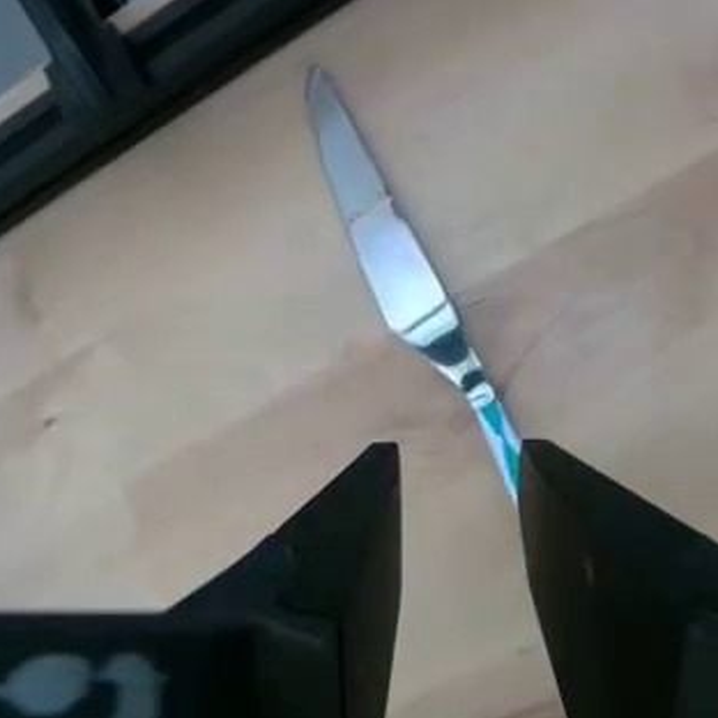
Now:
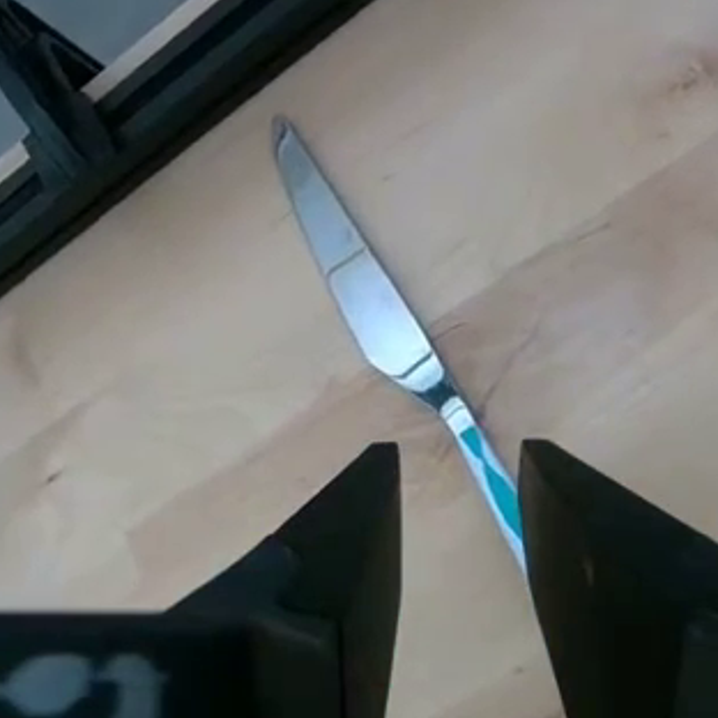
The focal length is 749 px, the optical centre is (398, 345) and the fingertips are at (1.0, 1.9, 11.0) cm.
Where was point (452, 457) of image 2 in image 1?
[471, 430]
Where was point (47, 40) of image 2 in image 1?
out of view
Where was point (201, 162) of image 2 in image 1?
[229, 105]
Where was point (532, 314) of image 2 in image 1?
[561, 294]
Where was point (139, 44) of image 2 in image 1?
out of view
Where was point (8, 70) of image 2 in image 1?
out of view
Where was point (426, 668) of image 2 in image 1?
[426, 643]
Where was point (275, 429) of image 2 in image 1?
[288, 388]
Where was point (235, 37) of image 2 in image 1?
out of view
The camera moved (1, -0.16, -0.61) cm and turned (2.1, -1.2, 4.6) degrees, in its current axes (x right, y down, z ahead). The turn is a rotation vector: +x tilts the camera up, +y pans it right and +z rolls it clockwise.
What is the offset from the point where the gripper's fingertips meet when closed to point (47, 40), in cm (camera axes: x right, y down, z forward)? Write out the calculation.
In image 1: out of view, so can't triangulate
Estimated depth ≈ 24.2 cm
Right of the camera ≈ -11.5 cm
Down from the camera ≈ -10.0 cm
Offset = (right, down, depth) - fingertips = (-11.5, -10.0, 24.2) - (1.0, 1.9, 11.0) = (-12.5, -11.9, 13.2) cm
Between the fingers? no
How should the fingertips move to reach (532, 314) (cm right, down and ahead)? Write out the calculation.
In image 1: (561, 294)
Lens distortion: small
Corrected for the turn = (561, 294) rotated by (-2.1, 1.2, -4.6) degrees = (574, 308)
Shift in x = 574 - 532 = 42 px
Pixels from centre = 574 - 398 = 176 px
Depth = (focal length * move right - pixels from centre * move ahead) / shift = (749 * 1 - 176 * (-0.61)) / 42 = (749 - (-107.36)) / 42 = 856.36 / 42 = 20.4 cm
Right of the camera = (x - centre x) * depth / focal length = (532 - 398) * 20.4 / 749 = 3.6 cm
Down from the camera = (y - centre y) * depth / focal length = (314 - 345) * 20.4 / 749 = -0.8 cm
Offset = (right, down, depth) - fingertips = (3.6, -0.8, 20.4) - (1.0, 1.9, 11.0) = (2.6, -2.7, 9.4) cm
Between the fingers? no
